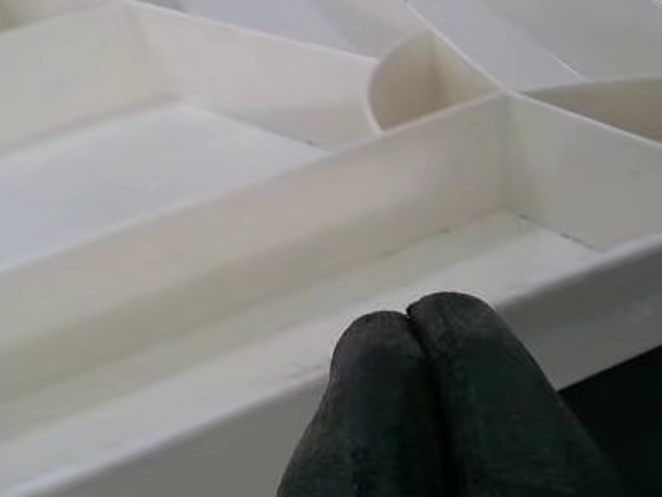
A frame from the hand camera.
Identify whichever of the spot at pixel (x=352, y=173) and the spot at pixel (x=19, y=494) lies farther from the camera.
spot at pixel (x=352, y=173)

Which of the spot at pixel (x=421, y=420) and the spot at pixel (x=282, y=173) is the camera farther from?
spot at pixel (x=282, y=173)

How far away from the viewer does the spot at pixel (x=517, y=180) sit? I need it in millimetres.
180

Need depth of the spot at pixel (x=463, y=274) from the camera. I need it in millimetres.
173

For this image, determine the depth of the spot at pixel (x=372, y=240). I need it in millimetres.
179

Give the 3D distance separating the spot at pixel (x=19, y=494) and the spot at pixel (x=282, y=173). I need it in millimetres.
86

